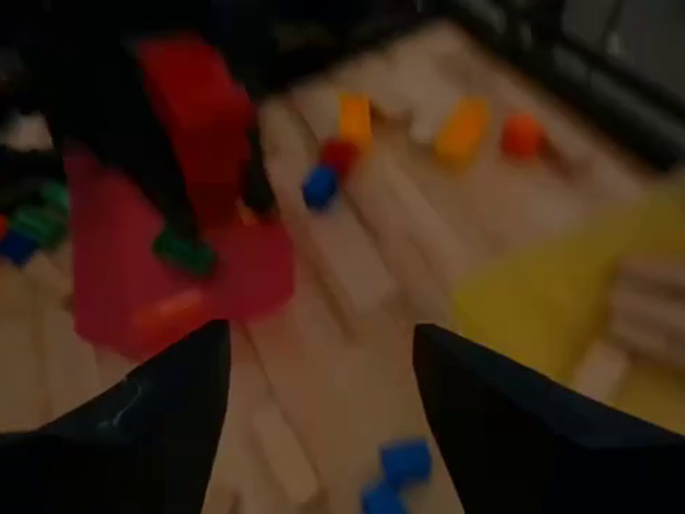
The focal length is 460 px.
[INFO] gripper line-up move for the plain wooden block at column 284, row 454: 10 millimetres left; 193 millimetres down
[INFO] distance from fingertips to the blue brick at column 408, row 454: 231 millimetres
[INFO] fingertip advance needed to reach the plain wooden block at column 284, row 454: 166 millimetres
